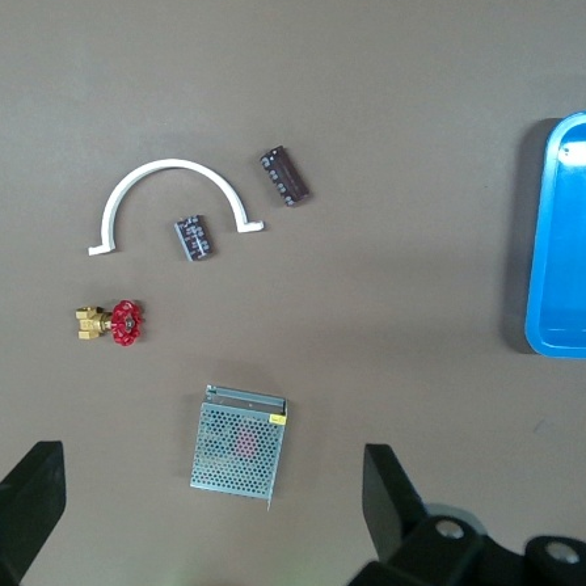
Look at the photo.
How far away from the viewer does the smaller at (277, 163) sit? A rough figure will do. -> 55 cm
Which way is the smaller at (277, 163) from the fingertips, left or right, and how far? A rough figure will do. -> 4 cm to the right
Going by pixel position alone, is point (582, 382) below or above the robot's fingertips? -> above
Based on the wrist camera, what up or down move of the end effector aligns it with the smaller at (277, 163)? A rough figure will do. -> 15 cm up
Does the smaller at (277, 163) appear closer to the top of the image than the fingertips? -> yes
